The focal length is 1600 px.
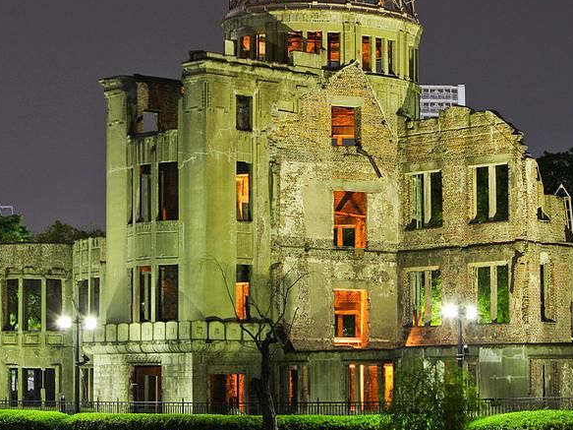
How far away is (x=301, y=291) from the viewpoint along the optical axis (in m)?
67.0

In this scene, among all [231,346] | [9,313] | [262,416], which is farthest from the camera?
[9,313]

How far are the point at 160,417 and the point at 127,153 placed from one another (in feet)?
52.4

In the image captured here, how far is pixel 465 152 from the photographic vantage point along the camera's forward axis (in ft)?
220

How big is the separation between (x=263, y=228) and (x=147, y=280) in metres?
5.29

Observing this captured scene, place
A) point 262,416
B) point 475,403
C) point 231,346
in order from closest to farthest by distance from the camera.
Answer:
point 475,403 < point 262,416 < point 231,346

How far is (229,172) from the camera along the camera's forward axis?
65.8m

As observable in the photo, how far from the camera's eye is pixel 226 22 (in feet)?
242

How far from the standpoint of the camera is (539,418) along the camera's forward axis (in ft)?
157

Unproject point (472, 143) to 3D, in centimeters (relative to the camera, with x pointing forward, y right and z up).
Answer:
(6678, 779, 301)

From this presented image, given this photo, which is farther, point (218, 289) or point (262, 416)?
point (218, 289)

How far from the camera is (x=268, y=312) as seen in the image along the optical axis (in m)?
66.4

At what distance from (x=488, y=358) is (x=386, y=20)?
18345 mm

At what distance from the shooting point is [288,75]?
68.3 metres

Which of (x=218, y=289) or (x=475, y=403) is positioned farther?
(x=218, y=289)

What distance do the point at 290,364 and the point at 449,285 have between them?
766 centimetres

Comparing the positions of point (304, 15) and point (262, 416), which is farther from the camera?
point (304, 15)

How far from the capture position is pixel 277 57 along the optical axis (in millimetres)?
71464

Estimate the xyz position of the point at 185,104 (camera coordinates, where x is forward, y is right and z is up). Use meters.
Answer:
(65.96, -4.18, 4.55)

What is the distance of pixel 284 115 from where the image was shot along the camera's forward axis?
67.5 metres

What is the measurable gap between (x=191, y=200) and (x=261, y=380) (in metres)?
18.1

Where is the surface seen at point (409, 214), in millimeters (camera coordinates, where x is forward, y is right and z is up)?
(70075, 5399, 43)

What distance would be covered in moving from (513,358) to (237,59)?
16755 millimetres
